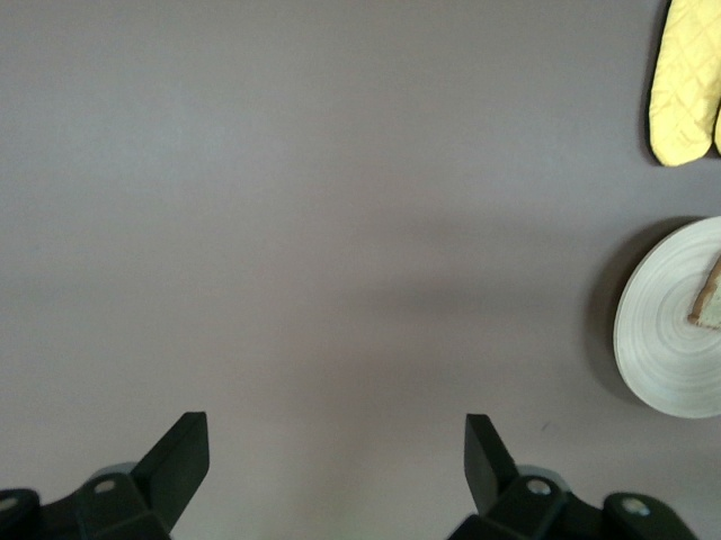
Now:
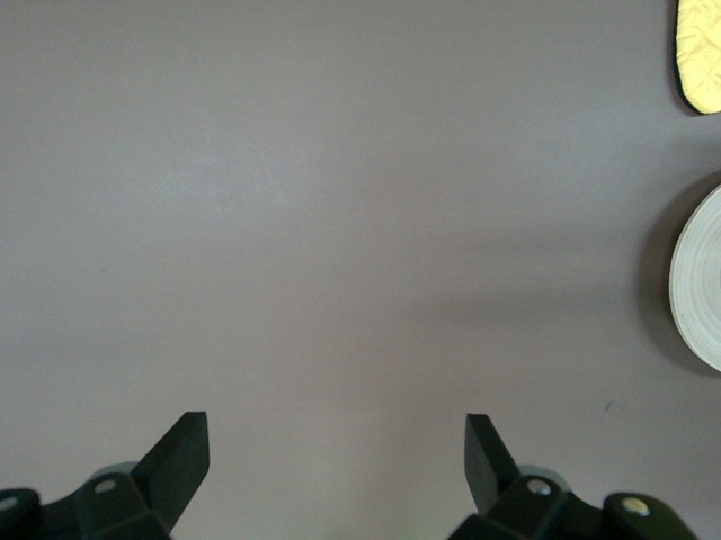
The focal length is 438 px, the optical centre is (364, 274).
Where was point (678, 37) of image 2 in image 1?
[653, 90]
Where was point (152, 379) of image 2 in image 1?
[84, 371]
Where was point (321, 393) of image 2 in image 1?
[271, 397]
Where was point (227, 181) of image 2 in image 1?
[191, 167]
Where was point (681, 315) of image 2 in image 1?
[621, 350]
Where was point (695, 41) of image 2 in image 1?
[667, 96]
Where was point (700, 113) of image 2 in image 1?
[661, 164]
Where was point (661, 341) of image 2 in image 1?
[599, 370]
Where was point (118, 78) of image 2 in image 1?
[72, 30]
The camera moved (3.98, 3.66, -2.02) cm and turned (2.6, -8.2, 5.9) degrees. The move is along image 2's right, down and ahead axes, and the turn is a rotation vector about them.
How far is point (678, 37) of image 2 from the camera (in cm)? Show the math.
In image 1: (653, 90)
Lens distortion: small
Without the rotation = (653, 90) rotated by (-2.6, 8.2, -5.9) degrees = (723, 60)
Parallax in x = 723 − 678 = 45 px
Pixels from centre = 723 − 364 = 359 px
Depth = (focal length × move right − pixels from centre × move ahead) ÷ parallax = (438 × 3.98 − 359 × (-2.02)) ÷ 45 = (1743.24 − (-725.18)) ÷ 45 = 2468.42 ÷ 45 = 54.9 cm
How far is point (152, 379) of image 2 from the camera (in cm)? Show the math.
In image 1: (84, 371)
Lens distortion: small
Without the rotation = (84, 371) rotated by (-2.6, 8.2, -5.9) degrees = (174, 408)
Parallax in y = 408 − 379 = 29 px
Pixels from centre = 408 − 274 = 134 px
Depth = (focal length × move down − pixels from centre × move ahead) ÷ parallax = (438 × 3.66 − 134 × (-2.02)) ÷ 29 = (1603.08 − (-270.68)) ÷ 29 = 1873.76 ÷ 29 = 64.6 cm
